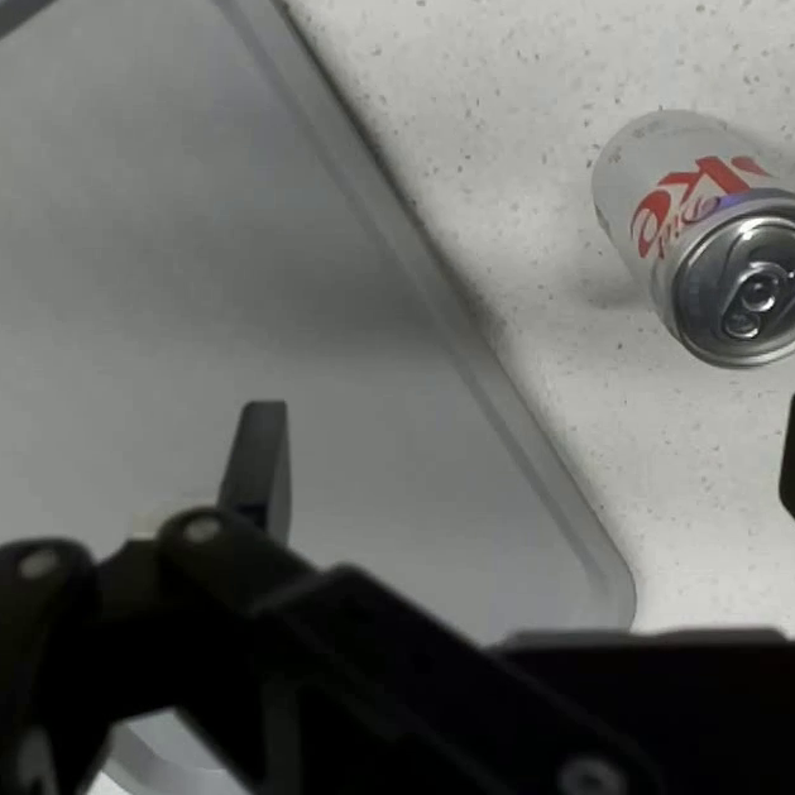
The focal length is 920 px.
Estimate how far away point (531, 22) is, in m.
0.337
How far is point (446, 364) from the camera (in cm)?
40.3
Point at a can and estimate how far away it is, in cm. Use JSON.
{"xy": [734, 249], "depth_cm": 26.3}
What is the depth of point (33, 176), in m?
0.363
